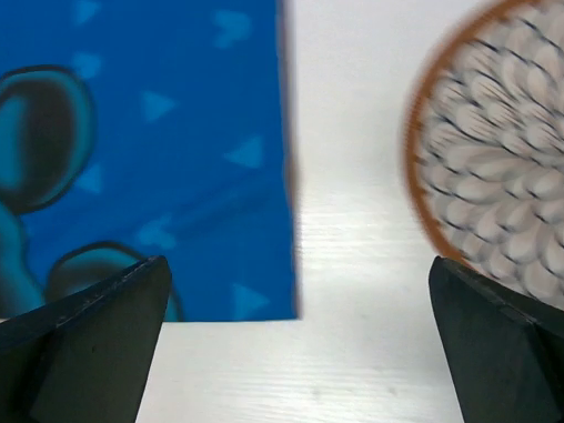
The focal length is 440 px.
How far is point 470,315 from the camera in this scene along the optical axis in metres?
0.11

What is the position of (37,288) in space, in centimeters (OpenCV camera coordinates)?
(-22.1, 6.9, 40.1)

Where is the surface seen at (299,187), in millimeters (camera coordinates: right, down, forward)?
(13, -18, 326)

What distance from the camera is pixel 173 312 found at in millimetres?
350

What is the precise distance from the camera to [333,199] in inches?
12.39

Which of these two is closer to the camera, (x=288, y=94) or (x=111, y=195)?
(x=288, y=94)

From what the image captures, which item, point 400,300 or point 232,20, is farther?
point 232,20

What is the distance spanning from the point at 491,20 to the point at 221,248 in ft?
0.79

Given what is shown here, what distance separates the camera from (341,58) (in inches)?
12.80

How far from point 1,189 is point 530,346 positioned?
47.9cm

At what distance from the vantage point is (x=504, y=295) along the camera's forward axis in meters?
0.10

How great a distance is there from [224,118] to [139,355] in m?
0.26

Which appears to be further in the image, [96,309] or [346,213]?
[346,213]

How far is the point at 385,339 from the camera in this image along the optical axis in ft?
0.95

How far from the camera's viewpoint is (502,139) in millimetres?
276

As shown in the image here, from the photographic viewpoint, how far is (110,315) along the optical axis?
107 mm

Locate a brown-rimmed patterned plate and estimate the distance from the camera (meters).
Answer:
(545, 151), 0.266 meters

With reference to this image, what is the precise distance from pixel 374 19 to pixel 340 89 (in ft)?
0.19
